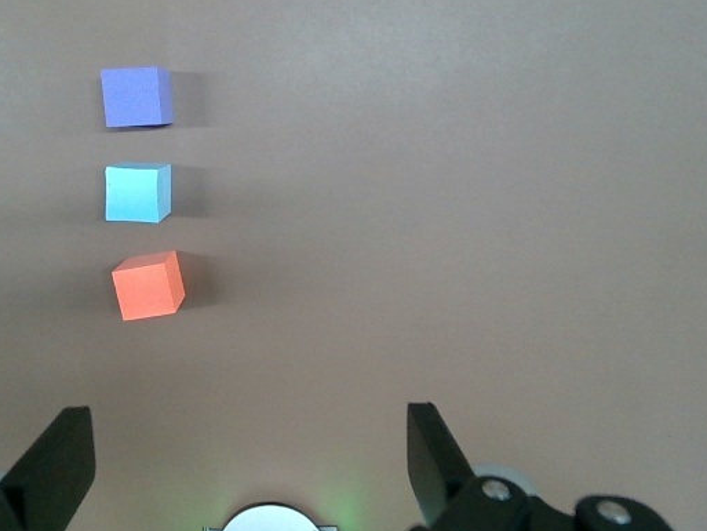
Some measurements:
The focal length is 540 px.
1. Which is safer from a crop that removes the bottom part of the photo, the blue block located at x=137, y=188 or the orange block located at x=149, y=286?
the blue block
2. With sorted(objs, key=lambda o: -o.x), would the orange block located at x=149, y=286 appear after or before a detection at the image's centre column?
after
